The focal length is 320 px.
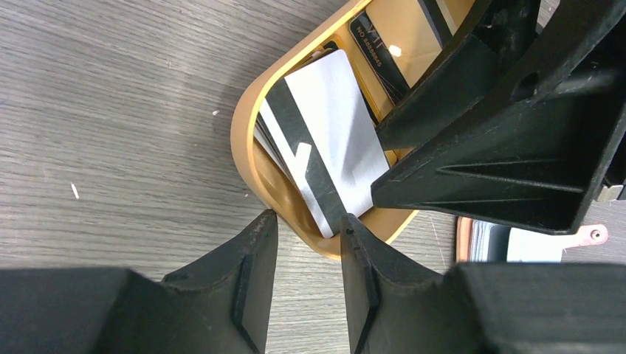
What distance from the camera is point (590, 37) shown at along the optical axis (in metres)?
0.08

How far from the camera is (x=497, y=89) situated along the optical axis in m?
0.11

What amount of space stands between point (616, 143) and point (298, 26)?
14.1 centimetres

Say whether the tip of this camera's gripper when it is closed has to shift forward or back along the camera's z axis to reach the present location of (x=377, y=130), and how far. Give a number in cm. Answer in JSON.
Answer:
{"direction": "forward", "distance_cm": 2.9}

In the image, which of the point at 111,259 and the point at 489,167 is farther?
the point at 111,259

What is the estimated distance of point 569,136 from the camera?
0.11 metres

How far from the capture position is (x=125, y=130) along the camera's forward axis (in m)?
0.14

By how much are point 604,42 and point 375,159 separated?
0.10 metres

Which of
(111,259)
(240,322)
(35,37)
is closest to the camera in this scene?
(240,322)

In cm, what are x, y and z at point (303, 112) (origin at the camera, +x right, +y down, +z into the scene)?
(-0.4, -3.2, 15.3)

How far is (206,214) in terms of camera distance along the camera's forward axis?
0.533 ft

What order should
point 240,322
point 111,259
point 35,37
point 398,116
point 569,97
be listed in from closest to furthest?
point 240,322, point 569,97, point 35,37, point 111,259, point 398,116

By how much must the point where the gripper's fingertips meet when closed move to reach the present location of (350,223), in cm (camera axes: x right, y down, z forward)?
(1.7, -0.1, -2.6)

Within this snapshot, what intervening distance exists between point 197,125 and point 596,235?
1.352ft

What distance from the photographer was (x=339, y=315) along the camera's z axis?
0.699 feet

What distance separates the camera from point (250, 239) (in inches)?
4.07

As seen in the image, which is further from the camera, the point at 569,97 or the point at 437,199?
the point at 437,199

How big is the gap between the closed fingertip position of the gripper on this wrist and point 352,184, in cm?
3.6

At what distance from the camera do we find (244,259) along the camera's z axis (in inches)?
3.40

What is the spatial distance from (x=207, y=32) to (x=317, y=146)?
75 mm

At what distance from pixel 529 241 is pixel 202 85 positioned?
0.29 metres

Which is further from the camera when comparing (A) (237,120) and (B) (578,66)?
(A) (237,120)

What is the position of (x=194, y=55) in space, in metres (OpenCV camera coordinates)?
(-0.055, -0.058, 0.148)

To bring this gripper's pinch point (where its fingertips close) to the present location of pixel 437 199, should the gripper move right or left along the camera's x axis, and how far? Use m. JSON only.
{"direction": "right", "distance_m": 0.058}

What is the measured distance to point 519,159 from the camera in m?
0.12

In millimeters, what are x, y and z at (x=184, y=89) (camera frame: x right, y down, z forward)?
(-60, -42, 148)
